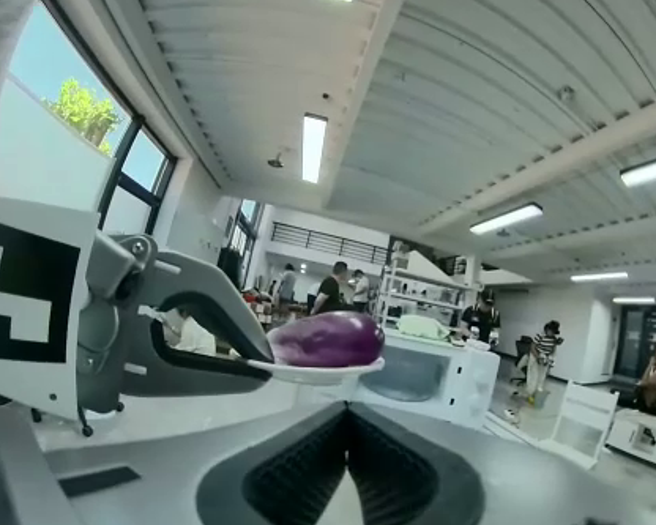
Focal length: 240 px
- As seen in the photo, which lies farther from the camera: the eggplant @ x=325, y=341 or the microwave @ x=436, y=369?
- The microwave is further away.
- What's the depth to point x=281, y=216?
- I'd say 456 centimeters.
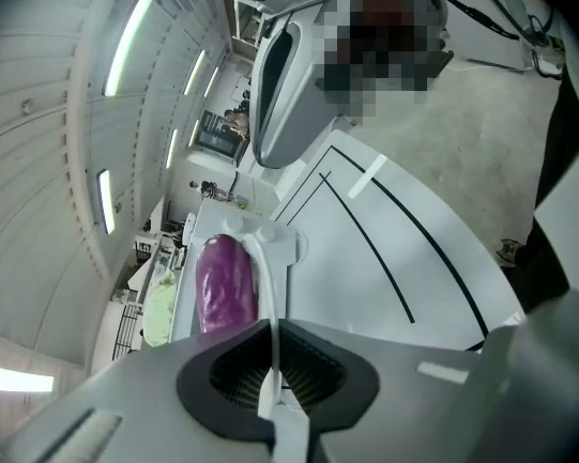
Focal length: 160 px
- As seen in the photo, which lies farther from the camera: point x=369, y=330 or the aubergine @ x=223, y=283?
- Point x=369, y=330 is further away.
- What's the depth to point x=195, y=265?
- I'd say 27 centimeters.
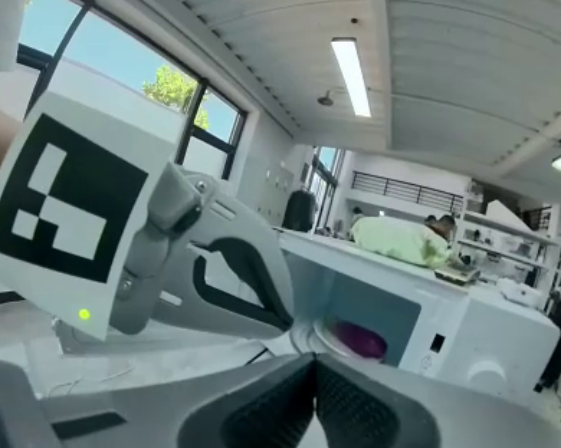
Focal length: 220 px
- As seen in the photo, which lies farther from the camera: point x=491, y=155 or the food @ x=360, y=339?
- Point x=491, y=155 is further away.
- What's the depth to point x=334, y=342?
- I'd say 38 centimeters.
